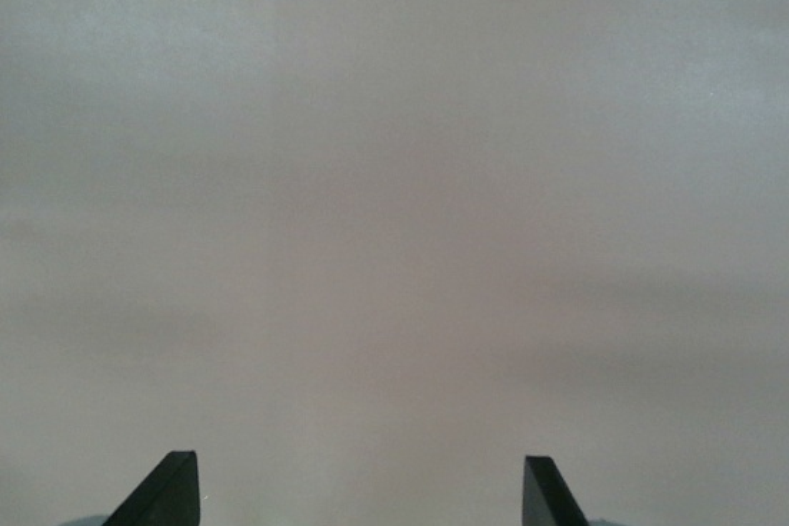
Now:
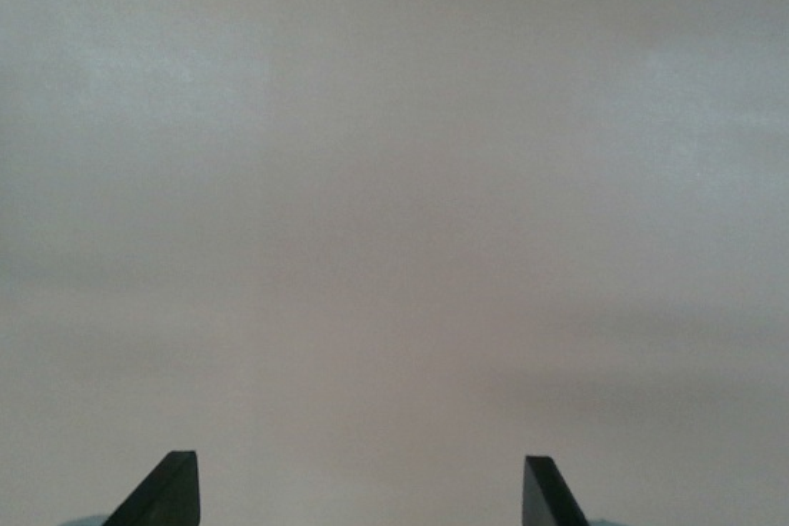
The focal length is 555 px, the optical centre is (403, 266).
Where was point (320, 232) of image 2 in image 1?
[330, 154]
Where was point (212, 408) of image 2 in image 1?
[226, 330]
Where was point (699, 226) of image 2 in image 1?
[710, 147]
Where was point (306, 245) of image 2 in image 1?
[316, 167]
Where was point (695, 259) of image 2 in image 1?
[705, 181]
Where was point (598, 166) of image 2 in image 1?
[609, 86]
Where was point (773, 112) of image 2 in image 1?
out of view
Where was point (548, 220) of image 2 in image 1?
[557, 142]
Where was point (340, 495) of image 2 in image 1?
[352, 414]
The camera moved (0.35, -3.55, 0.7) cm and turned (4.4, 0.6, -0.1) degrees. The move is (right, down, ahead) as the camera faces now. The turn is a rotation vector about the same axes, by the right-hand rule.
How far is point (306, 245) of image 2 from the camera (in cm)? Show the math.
In image 1: (316, 167)
Lens distortion: small
With the camera's turn undone = (316, 167) rotated by (-4.4, -0.6, 0.1) degrees = (311, 210)
Disparity in y = 210 − 245 = -35 px
Pixels from centre = 210 − 266 = -56 px
Depth = (focal length × move down − pixels from centre × move ahead) / disparity = (555 × (-3.55) − (-56) × 0.7) / (-35) = (-1970.25 − (-39.2)) / (-35) = -1931.05 / (-35) = 55.2 cm
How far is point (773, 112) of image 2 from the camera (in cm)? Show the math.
In image 1: out of view, so can't triangulate
Depth ≈ 52.7 cm
